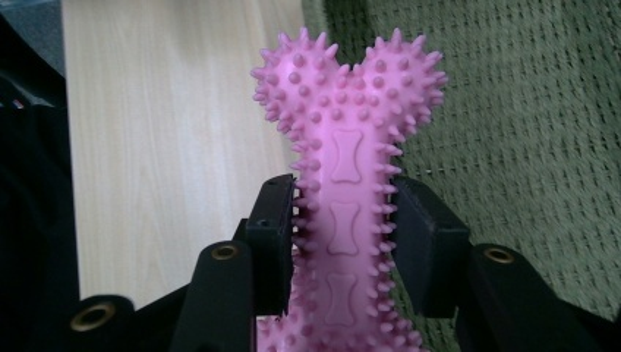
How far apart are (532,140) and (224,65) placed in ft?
0.939

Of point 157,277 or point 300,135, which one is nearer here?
point 300,135

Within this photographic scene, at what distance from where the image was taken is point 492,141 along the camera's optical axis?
272 mm

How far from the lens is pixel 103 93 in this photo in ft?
1.035

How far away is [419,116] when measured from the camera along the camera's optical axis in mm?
91

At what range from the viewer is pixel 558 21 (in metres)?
0.283

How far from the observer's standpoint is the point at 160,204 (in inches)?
11.48

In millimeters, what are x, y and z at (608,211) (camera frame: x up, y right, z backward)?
(-29, 242, -256)

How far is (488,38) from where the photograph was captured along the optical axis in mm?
287

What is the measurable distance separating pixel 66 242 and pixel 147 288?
0.483 feet

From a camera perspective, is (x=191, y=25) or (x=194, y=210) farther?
(x=191, y=25)

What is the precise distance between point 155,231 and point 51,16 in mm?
1299

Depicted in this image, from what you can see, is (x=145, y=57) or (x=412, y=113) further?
(x=145, y=57)

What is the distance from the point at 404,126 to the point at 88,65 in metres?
0.357

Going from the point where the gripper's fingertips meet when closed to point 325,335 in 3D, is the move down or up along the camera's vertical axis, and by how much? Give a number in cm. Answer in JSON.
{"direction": "down", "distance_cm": 3.5}

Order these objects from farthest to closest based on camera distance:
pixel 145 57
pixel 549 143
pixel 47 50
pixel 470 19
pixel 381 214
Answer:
pixel 47 50
pixel 145 57
pixel 470 19
pixel 549 143
pixel 381 214

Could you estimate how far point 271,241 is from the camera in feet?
0.235

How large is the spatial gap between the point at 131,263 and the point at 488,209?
12.38 inches

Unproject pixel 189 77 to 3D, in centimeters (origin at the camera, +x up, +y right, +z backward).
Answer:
(9.7, -11.8, -31.1)

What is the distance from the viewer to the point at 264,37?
0.311 meters

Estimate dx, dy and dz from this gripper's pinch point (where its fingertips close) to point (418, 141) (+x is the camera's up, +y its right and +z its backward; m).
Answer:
(0.036, 0.086, -0.166)

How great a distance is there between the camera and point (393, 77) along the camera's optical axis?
0.289 ft

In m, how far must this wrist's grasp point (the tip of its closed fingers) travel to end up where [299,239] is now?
0.029

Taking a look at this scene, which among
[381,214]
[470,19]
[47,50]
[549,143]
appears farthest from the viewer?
[47,50]

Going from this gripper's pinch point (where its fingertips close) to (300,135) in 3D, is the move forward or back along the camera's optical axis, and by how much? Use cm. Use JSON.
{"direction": "back", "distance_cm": 2.0}

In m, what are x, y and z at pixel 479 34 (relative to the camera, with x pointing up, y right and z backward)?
(0.128, 0.154, -0.288)

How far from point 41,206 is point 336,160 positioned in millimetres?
413
